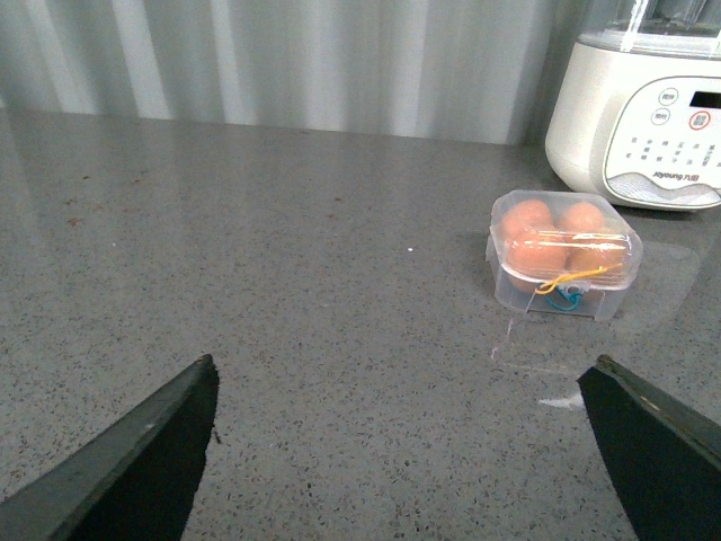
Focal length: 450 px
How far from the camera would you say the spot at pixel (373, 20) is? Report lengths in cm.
roughly 67.5cm
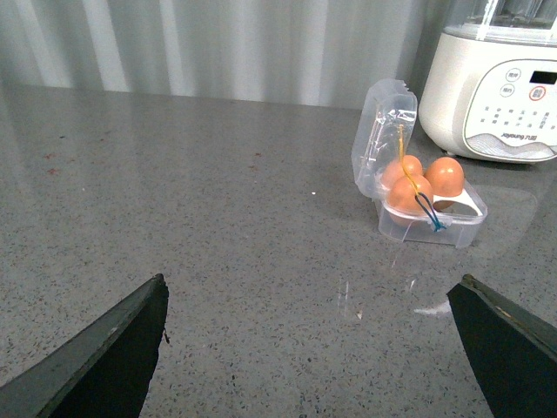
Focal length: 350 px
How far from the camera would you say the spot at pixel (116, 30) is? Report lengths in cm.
roughly 70.8cm
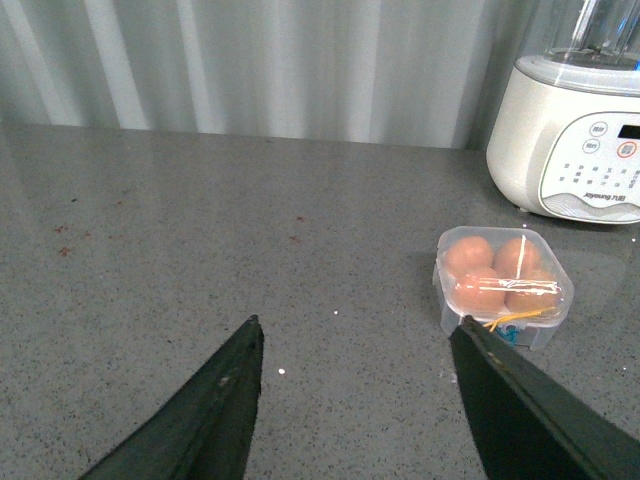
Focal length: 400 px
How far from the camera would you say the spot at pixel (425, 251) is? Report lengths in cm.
roughly 45.7cm
